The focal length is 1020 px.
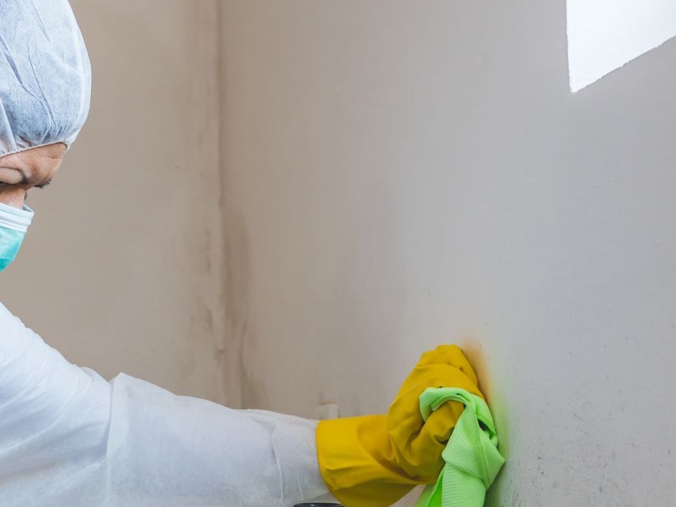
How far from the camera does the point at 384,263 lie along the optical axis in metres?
1.32

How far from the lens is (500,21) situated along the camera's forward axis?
1063 mm

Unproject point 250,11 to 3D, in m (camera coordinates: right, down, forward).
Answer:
(-0.15, -0.43, 1.80)

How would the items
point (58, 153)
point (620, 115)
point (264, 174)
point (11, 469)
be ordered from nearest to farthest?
point (620, 115) < point (58, 153) < point (11, 469) < point (264, 174)

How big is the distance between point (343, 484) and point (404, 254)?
290 mm

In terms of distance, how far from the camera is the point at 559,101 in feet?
3.16

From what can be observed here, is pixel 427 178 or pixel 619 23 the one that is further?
pixel 427 178

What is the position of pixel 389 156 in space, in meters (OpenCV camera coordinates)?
(0.07, -0.12, 1.30)

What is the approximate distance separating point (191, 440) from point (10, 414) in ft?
0.73

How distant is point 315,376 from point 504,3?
2.23ft

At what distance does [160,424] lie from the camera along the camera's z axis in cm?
126

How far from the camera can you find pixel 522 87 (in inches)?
40.4

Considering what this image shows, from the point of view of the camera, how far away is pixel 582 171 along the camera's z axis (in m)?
0.92

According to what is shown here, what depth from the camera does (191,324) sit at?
189cm

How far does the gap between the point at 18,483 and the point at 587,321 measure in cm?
75

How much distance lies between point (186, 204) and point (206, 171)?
3.0 inches

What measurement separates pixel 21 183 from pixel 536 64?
529 mm

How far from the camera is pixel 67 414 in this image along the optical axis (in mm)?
1244

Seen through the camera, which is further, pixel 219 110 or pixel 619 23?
pixel 219 110

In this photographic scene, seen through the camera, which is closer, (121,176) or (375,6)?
(375,6)

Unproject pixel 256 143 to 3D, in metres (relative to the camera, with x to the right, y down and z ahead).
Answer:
(-0.14, -0.19, 1.77)

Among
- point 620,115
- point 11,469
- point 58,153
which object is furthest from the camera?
point 11,469

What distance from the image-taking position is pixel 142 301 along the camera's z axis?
1.86 m
